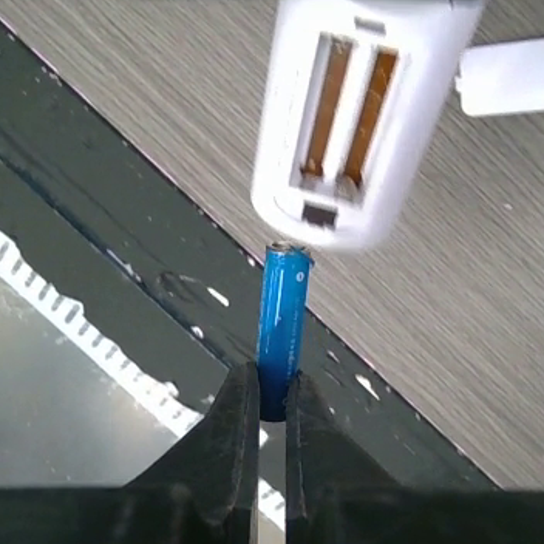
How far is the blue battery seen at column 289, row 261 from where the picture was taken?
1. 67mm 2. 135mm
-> 2
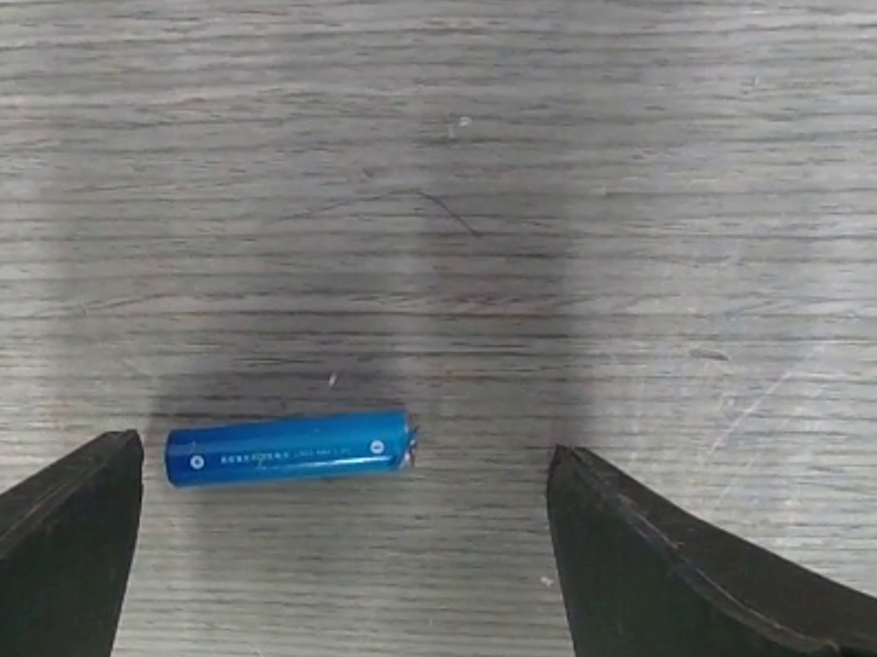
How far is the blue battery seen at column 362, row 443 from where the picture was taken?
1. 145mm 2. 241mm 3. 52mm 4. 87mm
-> 1
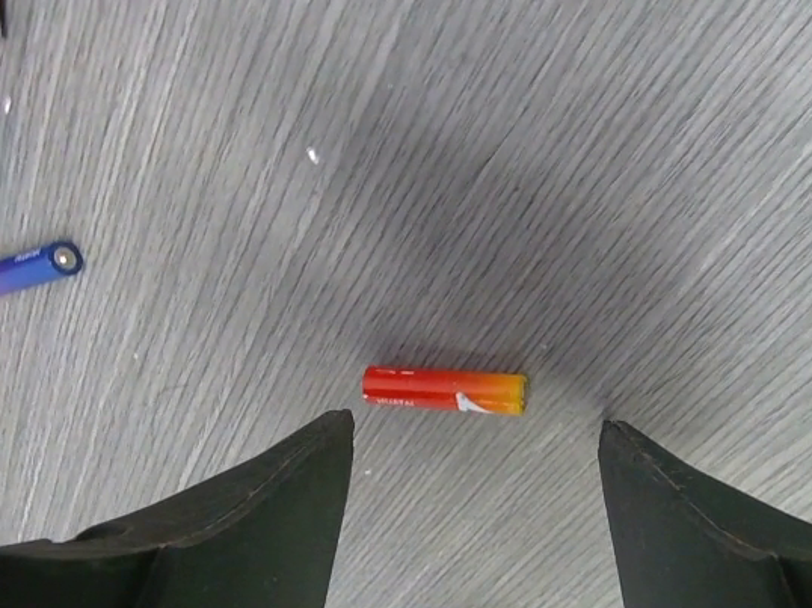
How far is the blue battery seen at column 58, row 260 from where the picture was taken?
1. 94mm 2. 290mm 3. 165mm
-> 3
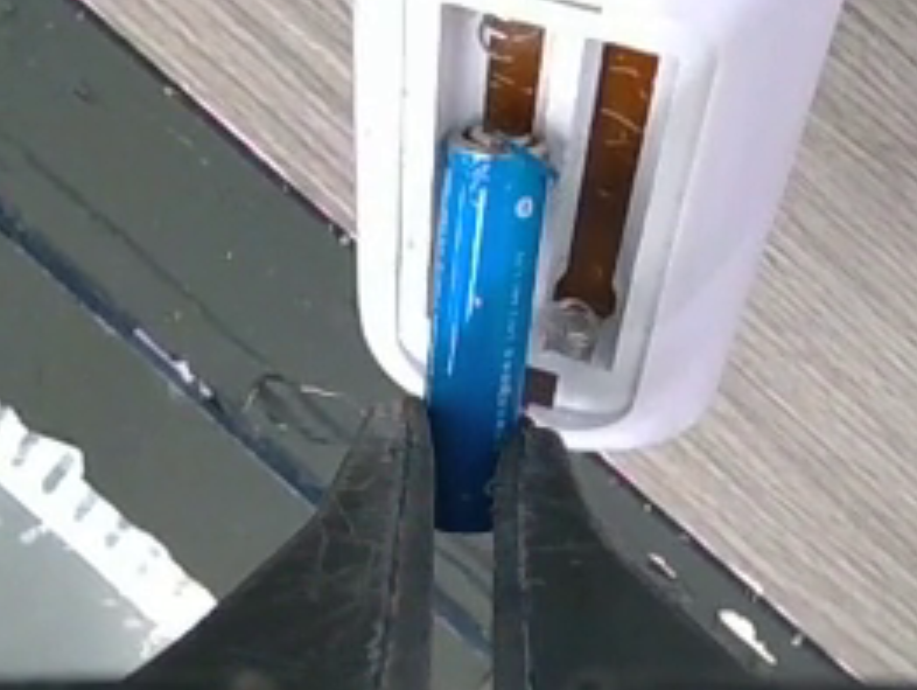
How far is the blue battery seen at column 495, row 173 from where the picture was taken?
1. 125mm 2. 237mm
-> 1
